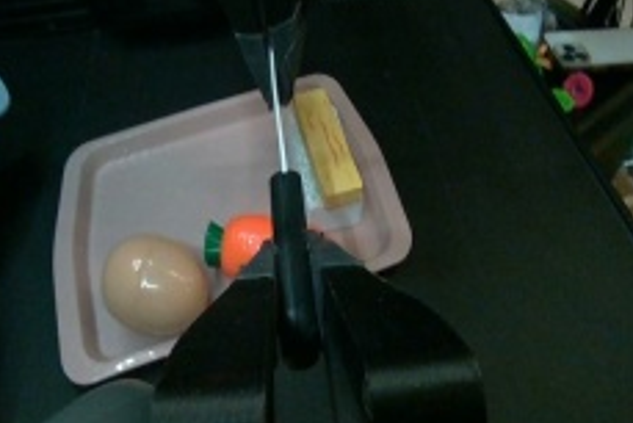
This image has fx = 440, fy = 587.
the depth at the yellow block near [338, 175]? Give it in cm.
It's roughly 31.9 centimetres from the lens.
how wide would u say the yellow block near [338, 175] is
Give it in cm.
Around 3.0 centimetres across.
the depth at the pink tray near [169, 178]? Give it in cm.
Around 37.0 centimetres.
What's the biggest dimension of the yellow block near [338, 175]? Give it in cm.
Maybe 9.1 centimetres.
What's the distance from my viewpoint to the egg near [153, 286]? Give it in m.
It's about 0.268 metres away.
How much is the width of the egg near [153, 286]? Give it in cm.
Probably around 6.5 centimetres.
